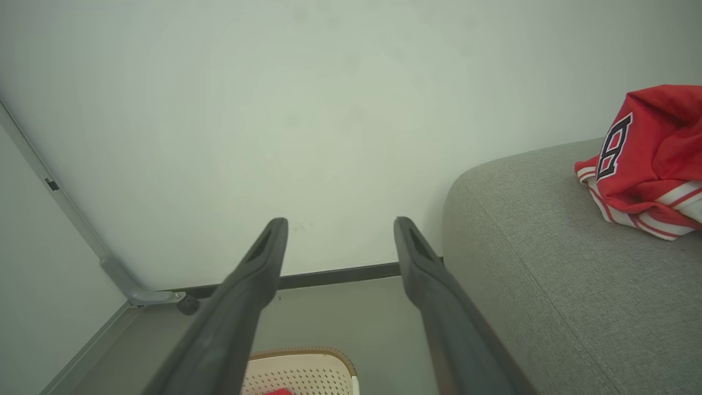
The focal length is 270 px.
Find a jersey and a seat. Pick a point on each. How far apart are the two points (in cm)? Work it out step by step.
Jersey: at (650, 159), depth ≈ 23.0 cm
Seat: at (548, 264), depth ≈ 27.3 cm
Gap across the image ≈ 12.1 cm
Depth gap = 27.3 − 23.0 = 4.3 cm
Distance = √(gap across the image² + depth gap²) = √(12.1² + 4.3²) = 12.8 cm
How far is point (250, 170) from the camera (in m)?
0.643
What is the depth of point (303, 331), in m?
0.685
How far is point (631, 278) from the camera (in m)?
0.220
